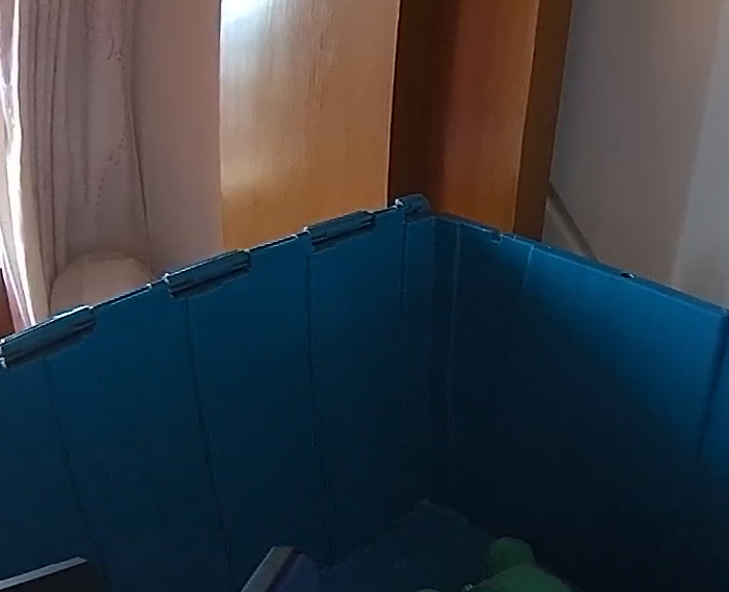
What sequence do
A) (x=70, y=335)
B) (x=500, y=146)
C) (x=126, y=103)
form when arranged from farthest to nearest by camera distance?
(x=126, y=103), (x=500, y=146), (x=70, y=335)

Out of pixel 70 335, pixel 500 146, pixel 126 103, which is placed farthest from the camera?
pixel 126 103

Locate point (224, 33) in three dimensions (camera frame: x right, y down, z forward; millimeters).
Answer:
(-188, -325, 739)

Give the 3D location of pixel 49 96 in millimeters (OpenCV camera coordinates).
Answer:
(-622, -391, 1081)

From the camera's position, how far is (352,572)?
54.1 centimetres

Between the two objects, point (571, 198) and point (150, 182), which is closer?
point (571, 198)

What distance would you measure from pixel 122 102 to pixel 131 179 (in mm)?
172

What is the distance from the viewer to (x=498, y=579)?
1.388ft

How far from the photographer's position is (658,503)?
0.44 metres

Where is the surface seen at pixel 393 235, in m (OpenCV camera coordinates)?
(0.022, -0.049, 0.517)

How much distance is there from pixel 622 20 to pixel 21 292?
3.508ft

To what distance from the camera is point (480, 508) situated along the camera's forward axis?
22.84 inches

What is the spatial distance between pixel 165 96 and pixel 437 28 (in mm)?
810

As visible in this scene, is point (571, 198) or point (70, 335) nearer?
point (70, 335)

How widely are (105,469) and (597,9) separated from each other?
0.58 meters

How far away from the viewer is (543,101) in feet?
1.81

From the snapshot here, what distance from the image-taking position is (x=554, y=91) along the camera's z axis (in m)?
0.56

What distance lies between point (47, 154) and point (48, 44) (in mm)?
212

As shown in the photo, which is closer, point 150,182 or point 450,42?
point 450,42

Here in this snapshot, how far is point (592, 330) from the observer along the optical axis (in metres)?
0.45

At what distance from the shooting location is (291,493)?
1.632 ft

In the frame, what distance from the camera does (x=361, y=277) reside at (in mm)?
502

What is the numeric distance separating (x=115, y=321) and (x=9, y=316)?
1087 millimetres
